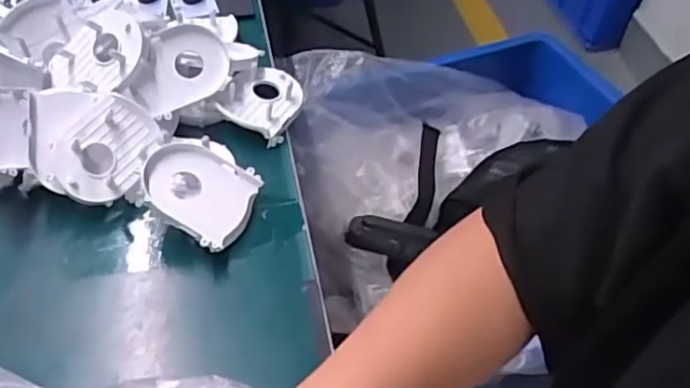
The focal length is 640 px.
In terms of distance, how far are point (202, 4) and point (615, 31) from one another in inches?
46.30

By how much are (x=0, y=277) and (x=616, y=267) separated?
38.1 centimetres

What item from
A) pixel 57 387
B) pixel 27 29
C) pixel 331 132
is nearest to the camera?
pixel 57 387

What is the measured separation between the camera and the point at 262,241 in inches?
17.96

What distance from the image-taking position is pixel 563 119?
33.39 inches

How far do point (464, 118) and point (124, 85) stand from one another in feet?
1.60

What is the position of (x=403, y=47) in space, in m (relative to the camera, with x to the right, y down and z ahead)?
(0.145, -0.380, 1.692)

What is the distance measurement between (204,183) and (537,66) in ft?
1.78

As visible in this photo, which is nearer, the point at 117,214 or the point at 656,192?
the point at 656,192

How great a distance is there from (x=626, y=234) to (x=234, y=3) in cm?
45.4

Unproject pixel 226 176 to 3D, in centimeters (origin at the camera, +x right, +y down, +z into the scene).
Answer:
(-8.8, -1.3, 46.6)

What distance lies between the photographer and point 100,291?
424 millimetres

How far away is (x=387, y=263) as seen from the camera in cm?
70.7

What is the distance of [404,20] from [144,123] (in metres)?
1.23

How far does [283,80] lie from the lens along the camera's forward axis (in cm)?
55.4

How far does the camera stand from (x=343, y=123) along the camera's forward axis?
788 mm

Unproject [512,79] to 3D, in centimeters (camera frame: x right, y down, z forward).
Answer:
(20.8, -14.7, 85.5)

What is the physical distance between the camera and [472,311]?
0.35 meters

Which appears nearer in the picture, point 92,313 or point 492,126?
point 92,313

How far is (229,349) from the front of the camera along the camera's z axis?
15.97 inches

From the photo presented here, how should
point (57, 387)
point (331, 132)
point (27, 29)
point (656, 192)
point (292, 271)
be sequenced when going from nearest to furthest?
point (656, 192), point (57, 387), point (292, 271), point (27, 29), point (331, 132)

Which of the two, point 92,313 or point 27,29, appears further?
point 27,29

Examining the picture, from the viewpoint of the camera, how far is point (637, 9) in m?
1.46
